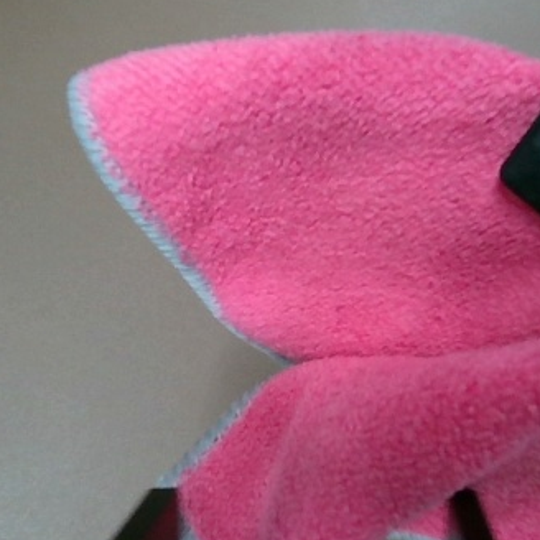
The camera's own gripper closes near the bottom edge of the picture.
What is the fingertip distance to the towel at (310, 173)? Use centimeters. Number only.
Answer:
9
